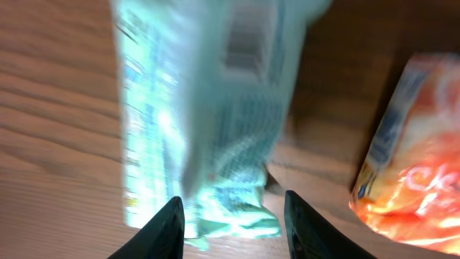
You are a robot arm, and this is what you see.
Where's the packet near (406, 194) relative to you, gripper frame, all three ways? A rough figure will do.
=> To get to the packet near (406, 194): 7 cm right, 1 cm up and 0 cm forward.
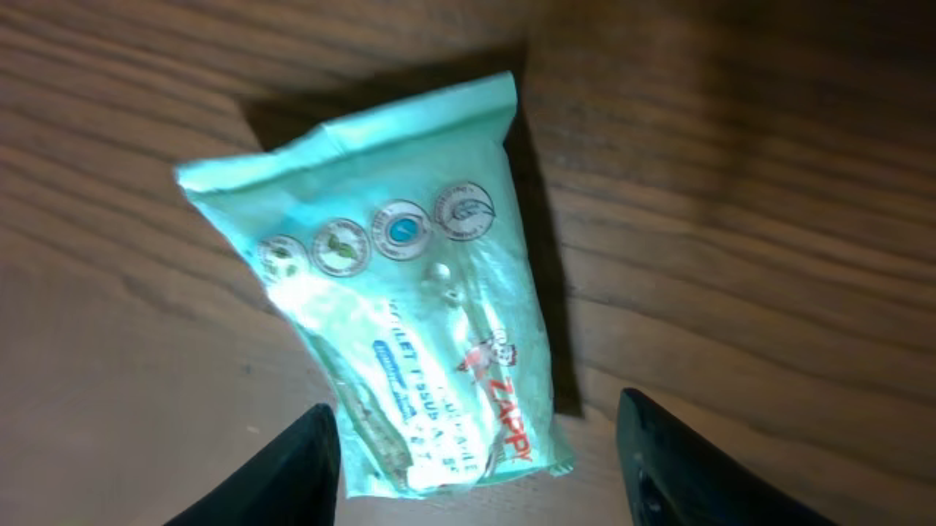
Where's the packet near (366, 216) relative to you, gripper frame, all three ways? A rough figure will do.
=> To get to the packet near (366, 216): 2 cm left, 3 cm up and 3 cm forward.
